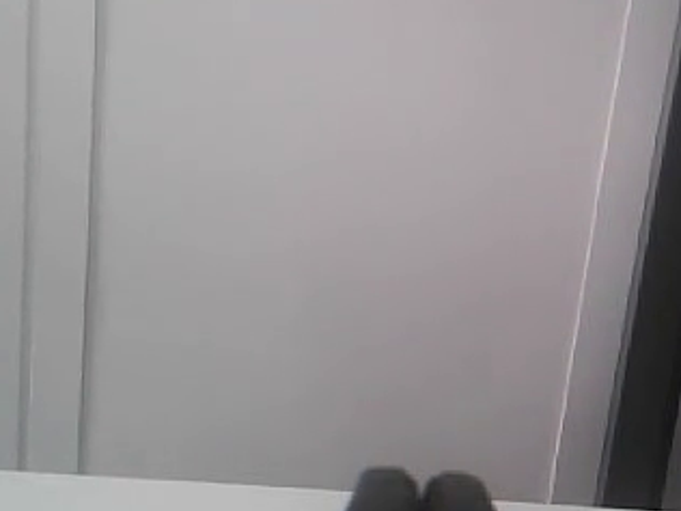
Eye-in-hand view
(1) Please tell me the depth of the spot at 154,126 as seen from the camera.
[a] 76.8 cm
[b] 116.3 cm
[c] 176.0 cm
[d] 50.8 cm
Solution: [b]
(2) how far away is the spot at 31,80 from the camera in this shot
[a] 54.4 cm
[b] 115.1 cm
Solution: [b]
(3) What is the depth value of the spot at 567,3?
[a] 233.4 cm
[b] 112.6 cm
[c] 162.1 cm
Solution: [b]
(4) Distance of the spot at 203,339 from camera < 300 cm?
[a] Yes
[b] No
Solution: [a]
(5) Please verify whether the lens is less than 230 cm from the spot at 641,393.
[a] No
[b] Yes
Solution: [b]
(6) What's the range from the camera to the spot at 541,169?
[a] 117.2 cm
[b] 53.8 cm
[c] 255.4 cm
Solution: [a]
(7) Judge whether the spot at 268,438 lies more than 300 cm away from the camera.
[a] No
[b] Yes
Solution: [a]
